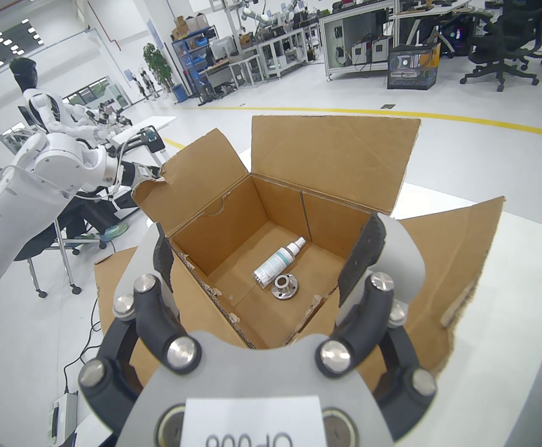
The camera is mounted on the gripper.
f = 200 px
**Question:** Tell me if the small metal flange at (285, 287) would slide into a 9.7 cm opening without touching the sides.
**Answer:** Yes.

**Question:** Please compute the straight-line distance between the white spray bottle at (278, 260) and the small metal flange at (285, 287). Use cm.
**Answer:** Around 5.7 cm, point to point.

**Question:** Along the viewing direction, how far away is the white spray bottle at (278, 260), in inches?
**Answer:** About 16.6 in from the camera.

